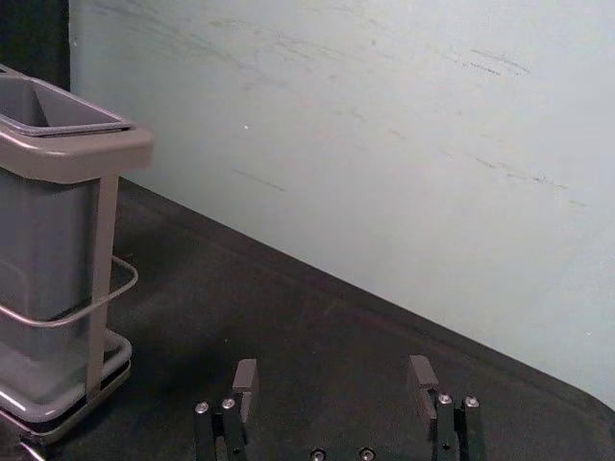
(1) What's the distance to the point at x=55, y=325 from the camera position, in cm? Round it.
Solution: About 17 cm from the camera.
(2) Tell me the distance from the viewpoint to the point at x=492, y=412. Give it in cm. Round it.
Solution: Roughly 33 cm from the viewpoint.
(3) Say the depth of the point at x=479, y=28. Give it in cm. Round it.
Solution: Maybe 55 cm.
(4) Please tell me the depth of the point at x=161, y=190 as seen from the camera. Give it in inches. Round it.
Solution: The camera is 33 in from the point at x=161, y=190.
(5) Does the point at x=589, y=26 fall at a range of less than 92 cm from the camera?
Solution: Yes.
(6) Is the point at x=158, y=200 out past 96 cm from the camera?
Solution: No.
